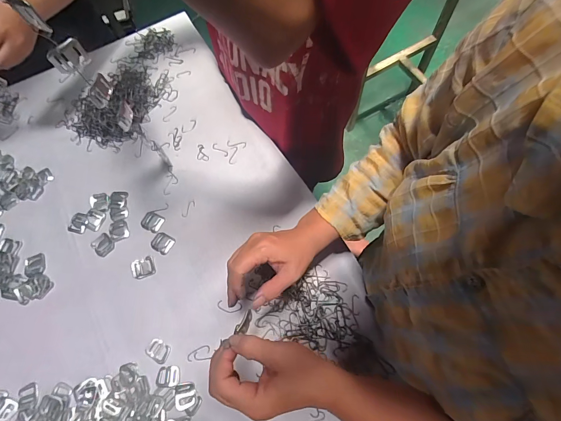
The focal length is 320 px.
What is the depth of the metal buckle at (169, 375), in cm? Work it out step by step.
Edges: (156, 377), (180, 377)
Physical size ≈ 3.3 cm
Size in pixels = 180 - 156 = 24 px
Depth = focal length * physical size / size in pixels = 320 * 3.3 / 24 = 44.0 cm
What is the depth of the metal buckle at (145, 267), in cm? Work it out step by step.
Edges: (131, 272), (154, 264)
Physical size ≈ 3.9 cm
Size in pixels = sqrt((154 - 131)^2 + (272 - 264)^2) = 24 px
Depth = focal length * physical size / size in pixels = 320 * 3.9 / 24 = 52.0 cm
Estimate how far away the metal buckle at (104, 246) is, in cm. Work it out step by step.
Edges: (95, 252), (111, 238)
Physical size ≈ 3.6 cm
Size in pixels = sqrt((111 - 95)^2 + (252 - 238)^2) = 21 px
Depth = focal length * physical size / size in pixels = 320 * 3.6 / 21 = 54.9 cm
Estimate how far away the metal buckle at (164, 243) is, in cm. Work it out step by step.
Edges: (153, 237), (170, 249)
Physical size ≈ 3.4 cm
Size in pixels = sqrt((170 - 153)^2 + (249 - 237)^2) = 21 px
Depth = focal length * physical size / size in pixels = 320 * 3.4 / 21 = 51.8 cm
